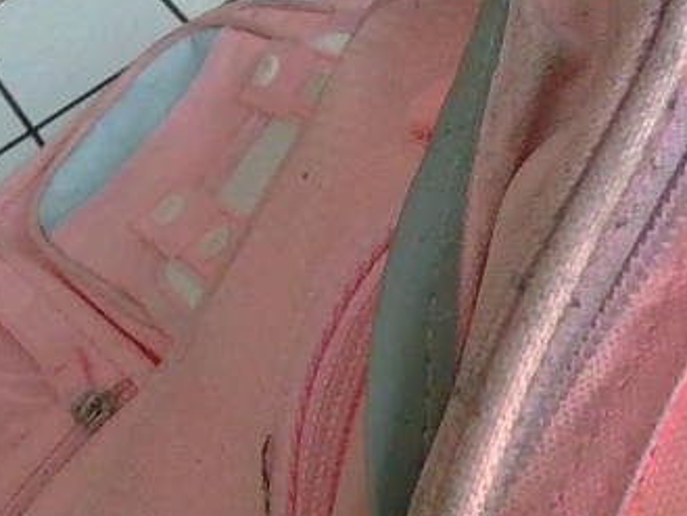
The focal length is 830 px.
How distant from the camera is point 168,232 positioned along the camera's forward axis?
0.373 m

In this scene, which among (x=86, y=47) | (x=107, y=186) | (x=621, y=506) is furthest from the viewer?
(x=86, y=47)

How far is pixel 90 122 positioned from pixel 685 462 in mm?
368

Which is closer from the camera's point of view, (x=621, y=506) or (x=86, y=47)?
(x=621, y=506)

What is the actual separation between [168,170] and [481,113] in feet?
0.978

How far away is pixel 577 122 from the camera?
3.65 inches

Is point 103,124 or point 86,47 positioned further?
point 86,47

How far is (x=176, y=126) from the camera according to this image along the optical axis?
39.4 cm

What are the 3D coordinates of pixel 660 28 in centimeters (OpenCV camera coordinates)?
(3.5, -2.5, 9.0)

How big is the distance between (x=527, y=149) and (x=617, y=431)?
3.7 cm

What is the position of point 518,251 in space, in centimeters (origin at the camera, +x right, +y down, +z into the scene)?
(1.9, -0.1, 8.7)

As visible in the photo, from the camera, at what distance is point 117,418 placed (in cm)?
33.7

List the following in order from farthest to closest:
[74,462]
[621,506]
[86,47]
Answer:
[86,47] → [74,462] → [621,506]

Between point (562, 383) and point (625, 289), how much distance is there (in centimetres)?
1.3

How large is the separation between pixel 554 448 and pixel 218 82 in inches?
13.04

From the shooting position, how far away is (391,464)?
0.297 ft

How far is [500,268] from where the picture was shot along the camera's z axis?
0.293ft

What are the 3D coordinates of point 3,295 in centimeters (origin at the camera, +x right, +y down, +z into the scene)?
(-15.6, 1.8, 38.6)

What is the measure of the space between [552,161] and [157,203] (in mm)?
311

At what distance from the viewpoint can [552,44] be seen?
0.108 metres

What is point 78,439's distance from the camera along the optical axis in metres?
0.342

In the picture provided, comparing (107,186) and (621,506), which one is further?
(107,186)

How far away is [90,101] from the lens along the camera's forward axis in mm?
442
